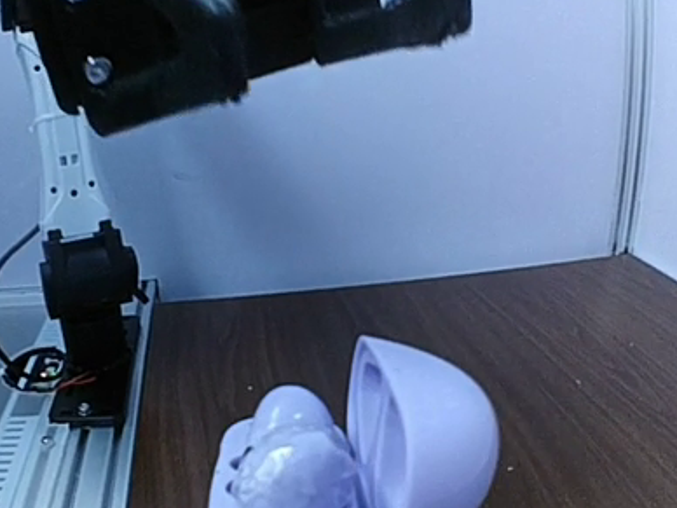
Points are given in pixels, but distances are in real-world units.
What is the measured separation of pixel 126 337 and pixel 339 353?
216 millimetres

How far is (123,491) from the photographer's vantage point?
396 millimetres

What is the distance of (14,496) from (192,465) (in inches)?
5.61

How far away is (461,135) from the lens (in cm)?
78.0

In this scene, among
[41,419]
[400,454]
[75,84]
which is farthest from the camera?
[41,419]

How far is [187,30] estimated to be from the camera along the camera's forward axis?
0.275 feet

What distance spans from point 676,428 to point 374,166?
19.01 inches

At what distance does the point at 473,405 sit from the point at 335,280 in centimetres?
73.9

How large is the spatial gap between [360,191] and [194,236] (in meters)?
0.223

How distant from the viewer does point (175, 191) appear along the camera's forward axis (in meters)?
0.714

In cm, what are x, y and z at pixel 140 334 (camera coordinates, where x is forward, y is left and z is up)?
(62.9, 21.9, -9.1)

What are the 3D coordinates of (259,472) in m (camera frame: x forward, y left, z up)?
(0.063, 0.009, -0.025)

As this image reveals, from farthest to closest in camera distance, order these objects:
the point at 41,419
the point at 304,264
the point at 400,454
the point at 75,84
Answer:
the point at 304,264, the point at 41,419, the point at 75,84, the point at 400,454

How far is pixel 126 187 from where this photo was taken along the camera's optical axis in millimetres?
697

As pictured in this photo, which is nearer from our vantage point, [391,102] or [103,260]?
[103,260]

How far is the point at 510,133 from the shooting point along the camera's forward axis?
0.798 metres

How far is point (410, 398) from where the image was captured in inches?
2.60

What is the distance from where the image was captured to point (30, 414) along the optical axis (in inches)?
18.55

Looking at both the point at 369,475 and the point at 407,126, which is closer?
the point at 369,475

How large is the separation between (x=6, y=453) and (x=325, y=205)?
0.490 meters

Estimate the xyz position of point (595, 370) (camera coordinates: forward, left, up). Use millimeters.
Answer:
(559, -263, -119)

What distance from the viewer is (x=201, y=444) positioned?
459 mm

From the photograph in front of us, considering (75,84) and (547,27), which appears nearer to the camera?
(75,84)
